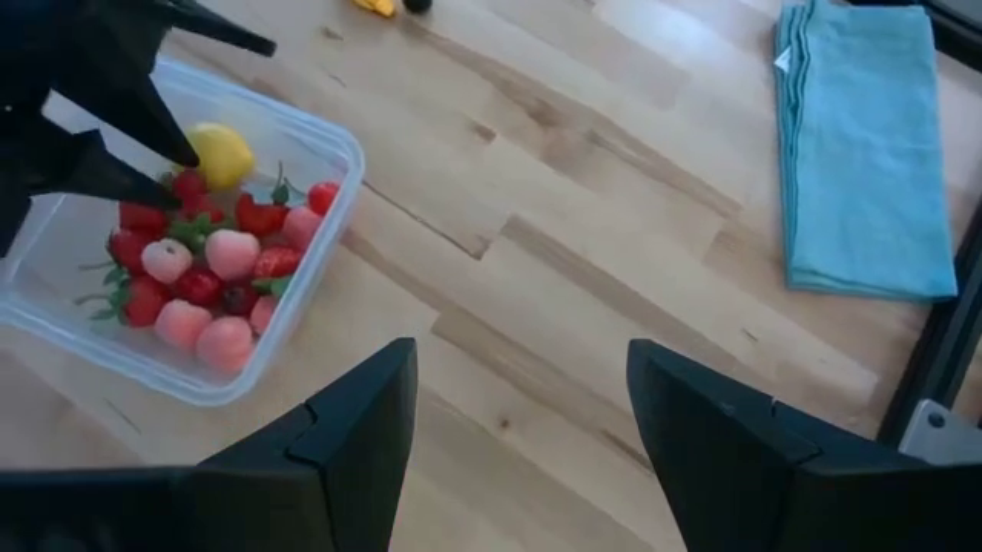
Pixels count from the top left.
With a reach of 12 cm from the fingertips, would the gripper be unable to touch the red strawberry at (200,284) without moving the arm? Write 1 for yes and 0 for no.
1
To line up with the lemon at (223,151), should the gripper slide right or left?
left
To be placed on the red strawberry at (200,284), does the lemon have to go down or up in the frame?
down
